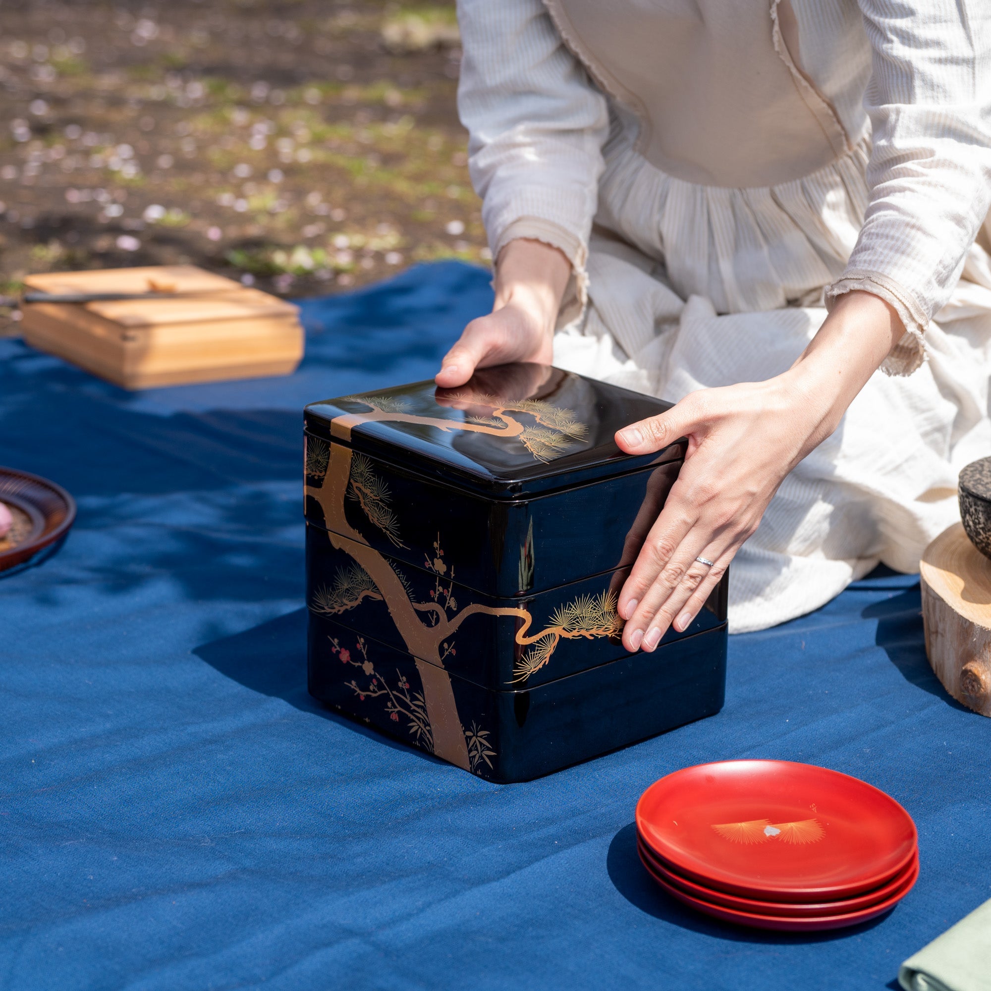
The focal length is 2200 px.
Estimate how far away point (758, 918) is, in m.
1.127
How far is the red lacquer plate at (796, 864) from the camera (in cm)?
118.2
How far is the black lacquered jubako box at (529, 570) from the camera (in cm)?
126.7
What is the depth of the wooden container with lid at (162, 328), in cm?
215.6
